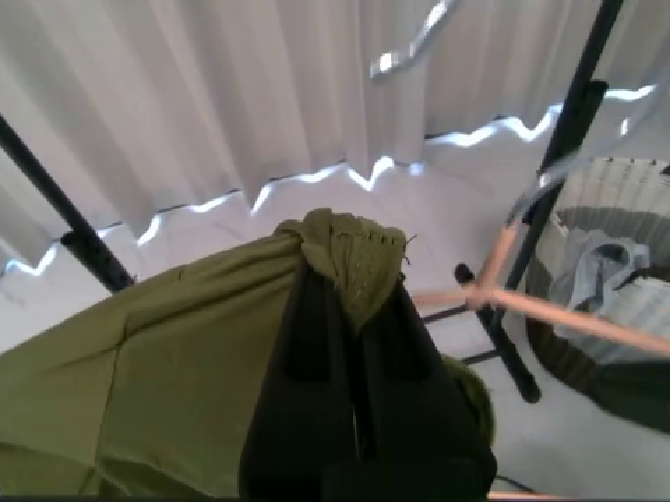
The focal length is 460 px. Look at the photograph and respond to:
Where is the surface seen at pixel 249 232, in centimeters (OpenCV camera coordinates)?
(-28.9, -6.2, 152.0)

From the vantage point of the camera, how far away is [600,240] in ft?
2.433

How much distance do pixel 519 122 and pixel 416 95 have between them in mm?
519

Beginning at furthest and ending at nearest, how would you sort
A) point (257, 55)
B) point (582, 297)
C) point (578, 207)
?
point (257, 55) > point (578, 207) > point (582, 297)

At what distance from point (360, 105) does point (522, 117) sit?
666 mm

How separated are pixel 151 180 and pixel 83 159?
0.255 m

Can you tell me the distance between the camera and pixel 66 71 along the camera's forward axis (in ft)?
3.650

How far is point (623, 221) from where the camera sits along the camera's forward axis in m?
1.063

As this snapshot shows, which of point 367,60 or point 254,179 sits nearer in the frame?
point 367,60

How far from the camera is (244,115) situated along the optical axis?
1370 mm

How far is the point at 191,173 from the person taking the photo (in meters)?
1.491

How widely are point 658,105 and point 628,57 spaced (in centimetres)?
19.5

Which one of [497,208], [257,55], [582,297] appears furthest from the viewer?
[497,208]

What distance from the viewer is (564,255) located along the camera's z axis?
0.838 meters

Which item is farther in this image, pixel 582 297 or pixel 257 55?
pixel 257 55

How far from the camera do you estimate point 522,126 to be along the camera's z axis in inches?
66.25

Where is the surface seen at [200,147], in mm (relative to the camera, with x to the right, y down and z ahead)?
(-429, -331, 1424)

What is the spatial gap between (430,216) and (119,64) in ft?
3.315

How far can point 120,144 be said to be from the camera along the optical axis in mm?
1342

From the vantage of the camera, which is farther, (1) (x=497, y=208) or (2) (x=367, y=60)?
(1) (x=497, y=208)

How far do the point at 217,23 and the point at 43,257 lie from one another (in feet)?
3.358

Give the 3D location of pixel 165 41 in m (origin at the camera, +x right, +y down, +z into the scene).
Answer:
(-0.434, -0.539, 1.133)

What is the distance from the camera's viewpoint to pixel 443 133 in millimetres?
1672
